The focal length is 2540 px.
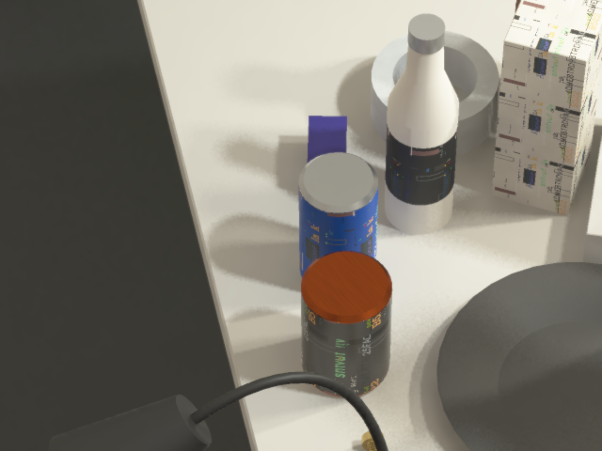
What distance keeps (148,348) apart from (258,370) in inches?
30.85

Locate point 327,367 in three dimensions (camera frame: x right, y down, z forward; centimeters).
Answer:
(2.2, 11.7, 207.9)

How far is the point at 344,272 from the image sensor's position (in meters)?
2.054

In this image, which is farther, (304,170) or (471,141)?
(471,141)

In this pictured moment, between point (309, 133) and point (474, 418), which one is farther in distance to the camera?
point (309, 133)

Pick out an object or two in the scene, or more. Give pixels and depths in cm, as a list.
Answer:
- can (346,319): 202.6 cm

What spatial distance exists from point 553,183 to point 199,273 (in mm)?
838

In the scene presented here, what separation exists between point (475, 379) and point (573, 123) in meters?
0.232

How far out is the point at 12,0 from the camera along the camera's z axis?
325.0 cm

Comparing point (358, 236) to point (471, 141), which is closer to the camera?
point (358, 236)

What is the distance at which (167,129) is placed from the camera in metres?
3.110

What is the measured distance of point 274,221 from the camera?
2230 millimetres

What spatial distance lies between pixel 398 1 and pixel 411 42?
13.51 inches

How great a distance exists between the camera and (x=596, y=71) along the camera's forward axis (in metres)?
2.159

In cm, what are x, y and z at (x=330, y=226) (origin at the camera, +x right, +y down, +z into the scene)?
(2.4, 0.1, 209.8)

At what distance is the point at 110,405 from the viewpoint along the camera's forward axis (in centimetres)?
284.9

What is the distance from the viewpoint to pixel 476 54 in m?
2.289

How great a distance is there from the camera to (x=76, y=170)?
10.067ft
